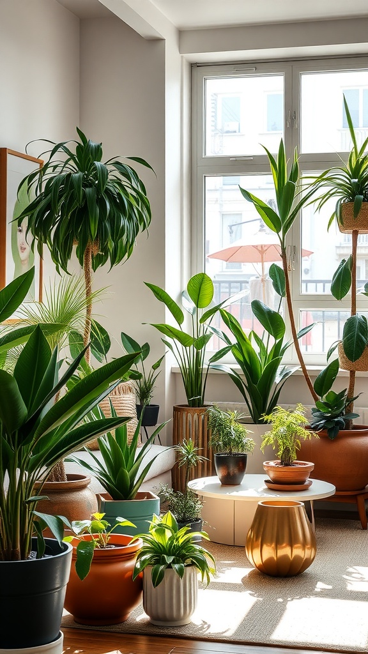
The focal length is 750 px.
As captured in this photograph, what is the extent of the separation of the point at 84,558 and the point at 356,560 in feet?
5.53

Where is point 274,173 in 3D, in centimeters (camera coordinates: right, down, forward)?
(56, -96, 467)

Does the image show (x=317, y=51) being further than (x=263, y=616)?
Yes

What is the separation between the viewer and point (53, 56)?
485 cm

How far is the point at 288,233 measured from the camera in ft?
17.3

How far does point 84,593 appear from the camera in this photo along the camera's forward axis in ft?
9.06

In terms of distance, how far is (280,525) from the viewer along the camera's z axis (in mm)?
3260

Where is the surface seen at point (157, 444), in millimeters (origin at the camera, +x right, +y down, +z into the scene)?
(-178, 793, 5051)

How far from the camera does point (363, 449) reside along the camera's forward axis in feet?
14.3

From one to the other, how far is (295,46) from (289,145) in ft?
2.16

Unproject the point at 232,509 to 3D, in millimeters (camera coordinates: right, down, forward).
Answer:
(263, 980, 4035)

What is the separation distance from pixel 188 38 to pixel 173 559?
149 inches

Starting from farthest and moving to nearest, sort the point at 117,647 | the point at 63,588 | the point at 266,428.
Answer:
1. the point at 266,428
2. the point at 117,647
3. the point at 63,588

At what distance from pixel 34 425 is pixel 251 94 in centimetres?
398

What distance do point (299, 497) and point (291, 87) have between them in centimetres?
304

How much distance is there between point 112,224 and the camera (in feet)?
13.4

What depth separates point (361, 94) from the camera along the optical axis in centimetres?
521

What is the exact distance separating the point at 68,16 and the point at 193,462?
315 centimetres

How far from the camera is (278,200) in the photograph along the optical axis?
15.3ft

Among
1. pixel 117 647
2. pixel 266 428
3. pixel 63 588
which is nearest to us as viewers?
pixel 63 588

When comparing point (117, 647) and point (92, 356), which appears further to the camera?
point (92, 356)

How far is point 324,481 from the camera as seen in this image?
163 inches

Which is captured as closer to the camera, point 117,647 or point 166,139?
point 117,647
